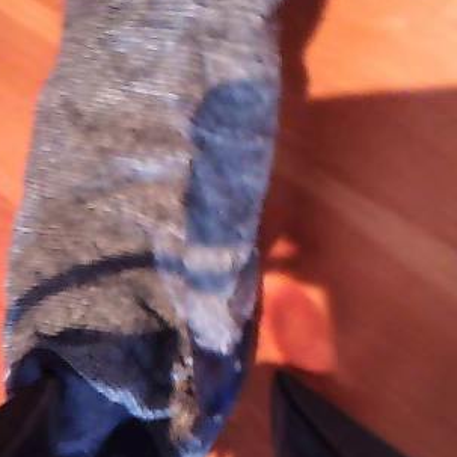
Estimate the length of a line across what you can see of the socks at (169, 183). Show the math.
Real span ≈ 4.7 cm
Endpoints: (29, 160), (262, 199)
Span in pixels = √((262 - 29)² + (199 - 160)²) = 236 px
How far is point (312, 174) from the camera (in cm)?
13.5
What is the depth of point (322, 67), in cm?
13.6
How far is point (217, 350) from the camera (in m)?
0.118
